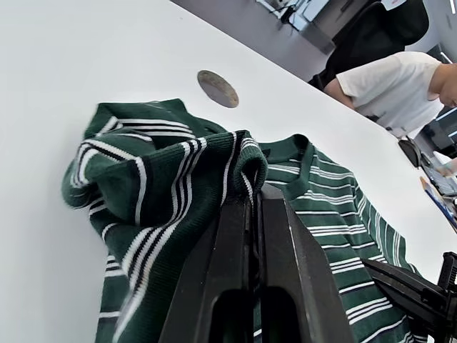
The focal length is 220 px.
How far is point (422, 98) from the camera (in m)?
0.881
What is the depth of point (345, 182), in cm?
30.6
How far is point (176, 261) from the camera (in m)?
0.080
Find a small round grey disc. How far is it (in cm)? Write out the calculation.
Location: (217, 88)
Edge pixels: (199, 71), (235, 107)
Span in pixels = √((235 − 199)² + (107 − 71)²) = 51 px
Actual span ≈ 6.1 cm
Distance from the camera = focal length × actual span / span in pixels = 220 × 6.1 / 51 = 26.3 cm
